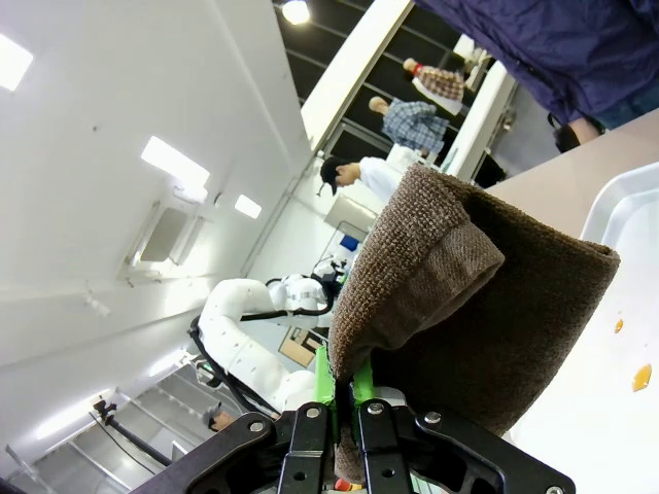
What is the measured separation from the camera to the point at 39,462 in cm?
196.6

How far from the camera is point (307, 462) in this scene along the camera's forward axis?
0.08m

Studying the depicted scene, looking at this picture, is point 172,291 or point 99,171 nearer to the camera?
point 99,171

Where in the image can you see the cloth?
(485, 329)

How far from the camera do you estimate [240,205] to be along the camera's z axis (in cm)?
437.0

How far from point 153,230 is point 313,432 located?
311.6cm

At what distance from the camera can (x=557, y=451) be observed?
28.2 cm

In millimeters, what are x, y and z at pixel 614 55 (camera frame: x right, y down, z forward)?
(432, -304, 393)

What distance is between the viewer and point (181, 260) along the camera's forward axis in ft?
11.82

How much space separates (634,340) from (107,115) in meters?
2.30

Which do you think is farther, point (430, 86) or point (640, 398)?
point (430, 86)

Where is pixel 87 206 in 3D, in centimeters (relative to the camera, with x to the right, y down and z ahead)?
(-147.7, -29.8, 196.4)

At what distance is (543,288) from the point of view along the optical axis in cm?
11.5

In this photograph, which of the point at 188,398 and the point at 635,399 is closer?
the point at 635,399

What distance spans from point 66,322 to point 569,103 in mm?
2896

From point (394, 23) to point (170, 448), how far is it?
6.03m

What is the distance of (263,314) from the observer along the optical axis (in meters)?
1.18

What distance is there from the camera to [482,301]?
0.393 feet
